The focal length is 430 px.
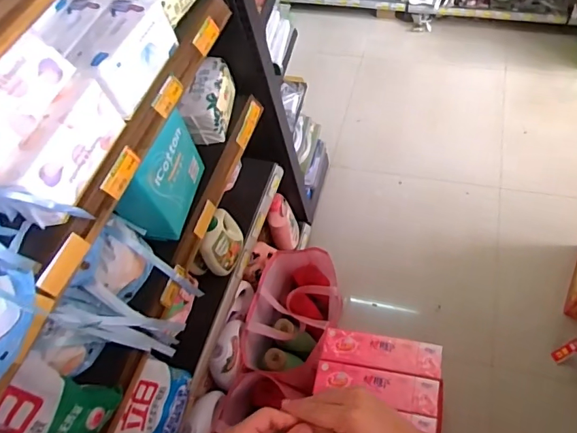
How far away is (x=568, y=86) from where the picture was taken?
6.367ft

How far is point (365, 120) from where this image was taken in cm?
208.8

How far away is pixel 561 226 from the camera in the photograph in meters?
1.566

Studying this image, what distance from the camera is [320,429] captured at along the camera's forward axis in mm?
423

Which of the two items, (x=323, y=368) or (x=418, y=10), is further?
(x=418, y=10)

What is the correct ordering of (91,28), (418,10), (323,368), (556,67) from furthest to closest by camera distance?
(418,10) → (556,67) → (323,368) → (91,28)

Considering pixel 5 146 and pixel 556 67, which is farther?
pixel 556 67

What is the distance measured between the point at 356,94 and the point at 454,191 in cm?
73.0

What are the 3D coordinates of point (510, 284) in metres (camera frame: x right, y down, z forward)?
(0.868, 0.266, 1.564)

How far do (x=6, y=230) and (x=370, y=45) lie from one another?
7.127ft

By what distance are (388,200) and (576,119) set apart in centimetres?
102.6

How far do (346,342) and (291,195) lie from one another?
712 mm

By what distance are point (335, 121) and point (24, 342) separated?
1.674 meters

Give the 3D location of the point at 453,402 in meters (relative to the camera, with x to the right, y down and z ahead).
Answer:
(0.553, 0.624, 1.367)

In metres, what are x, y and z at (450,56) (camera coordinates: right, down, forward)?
(0.902, -0.893, 2.287)

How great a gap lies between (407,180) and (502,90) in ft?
2.595

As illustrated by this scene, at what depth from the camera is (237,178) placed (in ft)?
4.584

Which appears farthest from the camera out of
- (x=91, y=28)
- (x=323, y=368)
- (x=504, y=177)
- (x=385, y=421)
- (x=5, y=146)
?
(x=504, y=177)

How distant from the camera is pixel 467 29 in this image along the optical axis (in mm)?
2259

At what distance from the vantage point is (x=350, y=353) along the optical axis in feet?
3.057

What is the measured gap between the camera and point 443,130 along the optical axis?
79.47 inches

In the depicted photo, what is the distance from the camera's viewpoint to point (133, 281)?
91.8 centimetres

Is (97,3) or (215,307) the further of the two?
(215,307)
